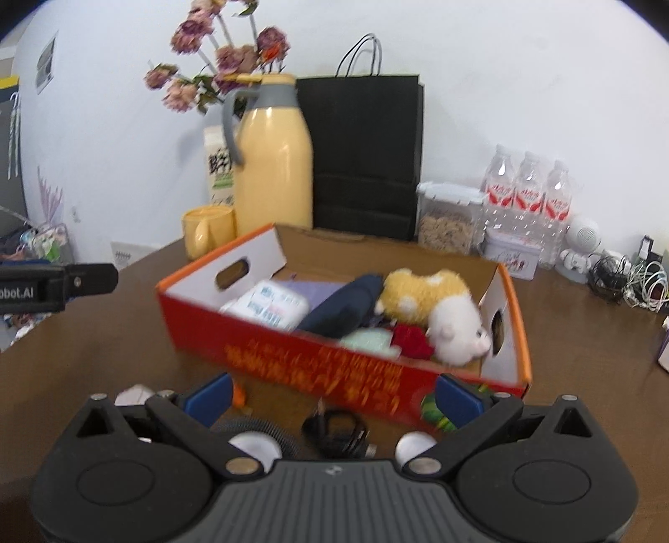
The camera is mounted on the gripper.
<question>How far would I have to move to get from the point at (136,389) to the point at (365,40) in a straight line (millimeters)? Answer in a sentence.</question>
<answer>The direct distance between the point at (136,389) and the point at (365,40) works out to 728 mm.</answer>
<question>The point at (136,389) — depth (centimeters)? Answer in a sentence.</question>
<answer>Measured from the camera, the point at (136,389) is 23.6 cm away.</answer>
